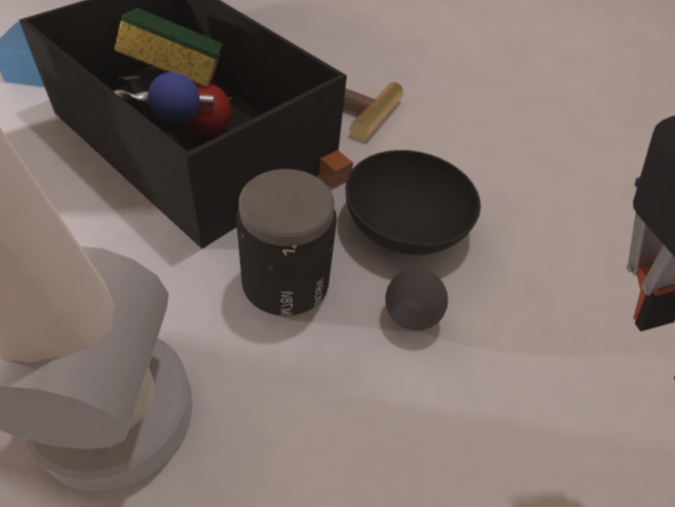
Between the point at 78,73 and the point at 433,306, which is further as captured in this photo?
the point at 78,73

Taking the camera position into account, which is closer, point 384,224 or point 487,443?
point 487,443

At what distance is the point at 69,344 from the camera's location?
0.29 m

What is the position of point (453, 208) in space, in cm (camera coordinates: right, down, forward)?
(12.7, -4.9, 58.0)

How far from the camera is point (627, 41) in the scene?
0.90 m

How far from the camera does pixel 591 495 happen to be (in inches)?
16.23

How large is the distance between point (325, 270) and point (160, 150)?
185 mm

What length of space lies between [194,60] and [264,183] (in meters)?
0.23

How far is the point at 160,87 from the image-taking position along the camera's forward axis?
0.53 m

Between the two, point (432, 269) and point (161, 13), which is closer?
point (432, 269)

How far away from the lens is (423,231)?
57.1 centimetres

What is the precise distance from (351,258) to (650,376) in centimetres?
29.6

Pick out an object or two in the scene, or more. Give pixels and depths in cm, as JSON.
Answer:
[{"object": "sponge", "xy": [168, 45], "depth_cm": 57.0}, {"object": "ball", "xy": [416, 299], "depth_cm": 45.4}, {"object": "jar", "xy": [285, 241], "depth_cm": 41.0}]

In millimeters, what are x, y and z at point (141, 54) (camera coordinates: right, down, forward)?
(-215, -218, 572)

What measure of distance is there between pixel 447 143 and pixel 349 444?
1.356ft

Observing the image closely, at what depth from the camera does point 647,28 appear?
3.088 feet

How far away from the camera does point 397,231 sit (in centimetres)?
56.8

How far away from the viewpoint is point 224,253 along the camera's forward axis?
0.53m
